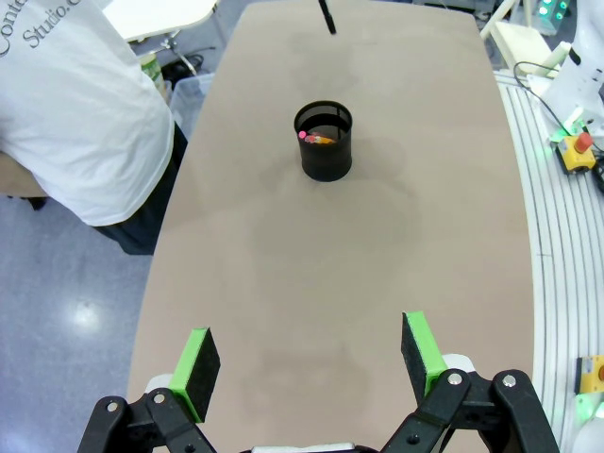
Question: Depth estimate for the surface at (x=273, y=439), please.
Answer: 40.5 cm

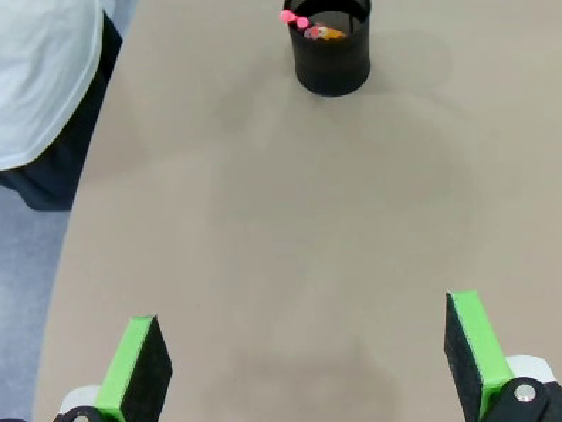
Question: Depth estimate for the surface at (x=217, y=33), please.
Answer: 57.7 cm

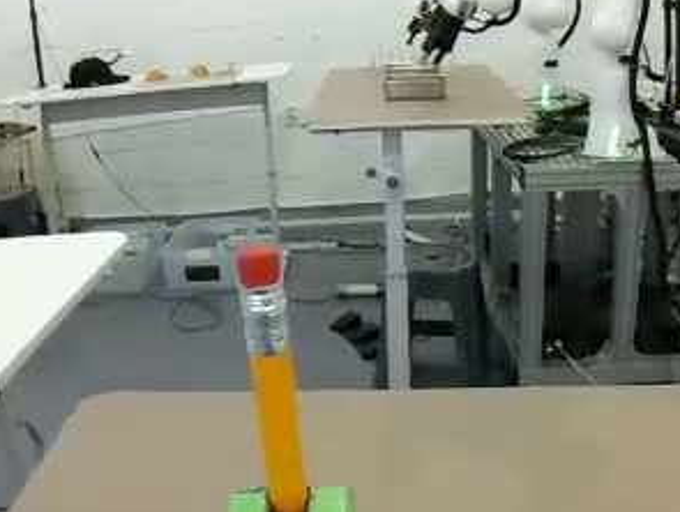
Question: Depth estimate for the surface at (x=70, y=349), please.
Answer: 302.1 cm

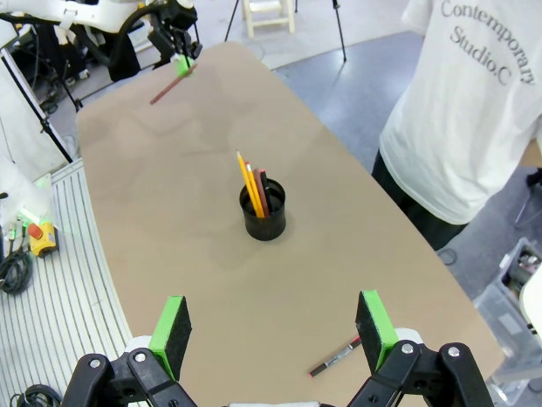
Question: Depth estimate for the surface at (x=236, y=123), please.
Answer: 79.0 cm

